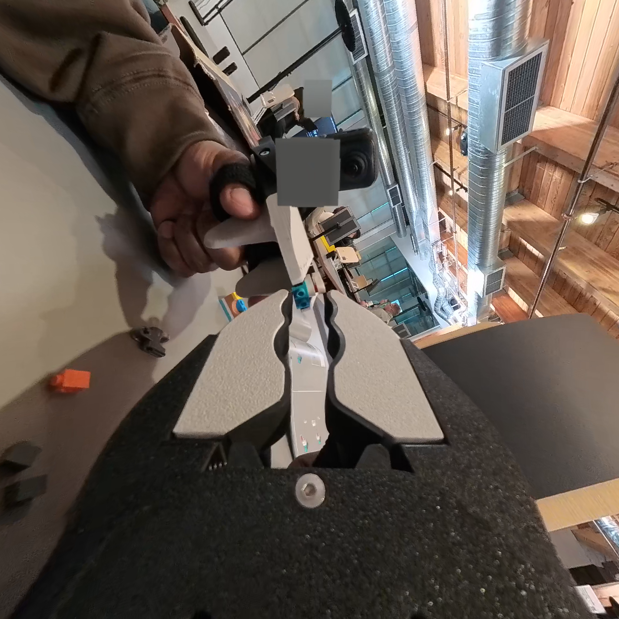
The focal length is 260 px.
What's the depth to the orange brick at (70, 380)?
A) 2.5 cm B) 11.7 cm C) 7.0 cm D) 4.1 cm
B) 11.7 cm
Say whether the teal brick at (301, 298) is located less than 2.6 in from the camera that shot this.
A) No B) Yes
A) No
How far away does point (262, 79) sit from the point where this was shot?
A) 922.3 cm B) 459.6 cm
B) 459.6 cm
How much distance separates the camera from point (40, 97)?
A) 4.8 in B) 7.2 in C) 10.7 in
B) 7.2 in
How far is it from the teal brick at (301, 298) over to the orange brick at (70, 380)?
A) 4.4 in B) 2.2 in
A) 4.4 in
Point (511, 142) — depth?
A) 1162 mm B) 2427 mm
B) 2427 mm
